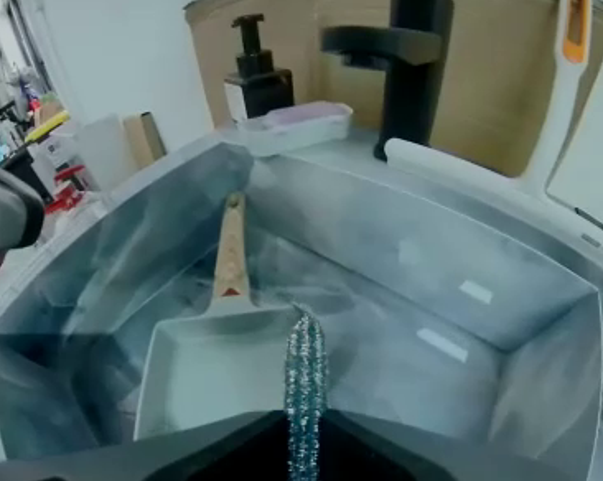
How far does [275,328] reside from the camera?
24.8 centimetres

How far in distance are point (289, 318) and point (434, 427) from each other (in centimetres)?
17.8

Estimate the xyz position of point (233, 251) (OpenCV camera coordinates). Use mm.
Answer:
(-76, 11, 273)

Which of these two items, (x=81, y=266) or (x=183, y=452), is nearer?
(x=183, y=452)

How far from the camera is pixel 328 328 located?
25.5 centimetres

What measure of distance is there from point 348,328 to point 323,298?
48mm

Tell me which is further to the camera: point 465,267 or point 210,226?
point 210,226

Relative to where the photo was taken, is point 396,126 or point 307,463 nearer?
point 307,463

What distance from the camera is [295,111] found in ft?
0.889

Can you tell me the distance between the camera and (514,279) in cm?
16.8

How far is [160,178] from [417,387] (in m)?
0.349

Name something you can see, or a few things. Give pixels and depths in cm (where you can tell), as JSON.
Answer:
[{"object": "scrubber", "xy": [303, 389], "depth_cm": 9.5}, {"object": "soap dispenser", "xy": [262, 83], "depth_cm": 28.5}, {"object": "pink-filled dish", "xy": [294, 126], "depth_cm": 25.3}, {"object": "black faucet", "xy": [406, 33]}, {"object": "pan", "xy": [198, 371], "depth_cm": 22.0}]

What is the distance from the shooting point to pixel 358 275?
0.996 ft

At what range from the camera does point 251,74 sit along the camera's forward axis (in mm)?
283

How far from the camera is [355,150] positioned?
0.258 metres

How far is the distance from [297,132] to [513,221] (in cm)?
21.6

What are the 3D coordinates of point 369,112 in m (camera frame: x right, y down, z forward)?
(0.087, -0.170, 0.315)

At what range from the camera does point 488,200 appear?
17.6 cm
